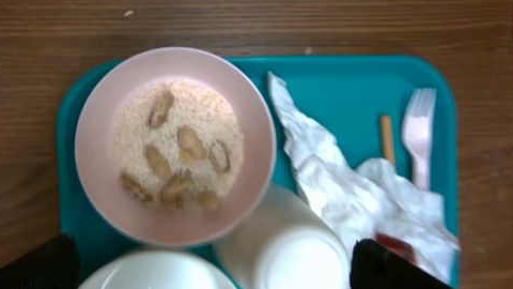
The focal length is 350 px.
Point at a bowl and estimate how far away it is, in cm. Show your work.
Location: (162, 226)
Endpoints: (75, 146), (275, 146)
Apparent size = 275 - 75 = 200 px
Physical size ≈ 12.1 cm
Distance from the camera = focal length × physical size / apparent size = 350 × 12.1 / 200 = 21.2 cm
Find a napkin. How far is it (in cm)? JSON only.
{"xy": [367, 201], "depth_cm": 25.3}
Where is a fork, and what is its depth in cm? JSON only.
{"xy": [416, 135], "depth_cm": 28.1}
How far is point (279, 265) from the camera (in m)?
0.183
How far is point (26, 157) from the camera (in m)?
0.241
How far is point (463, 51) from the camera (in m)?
0.299
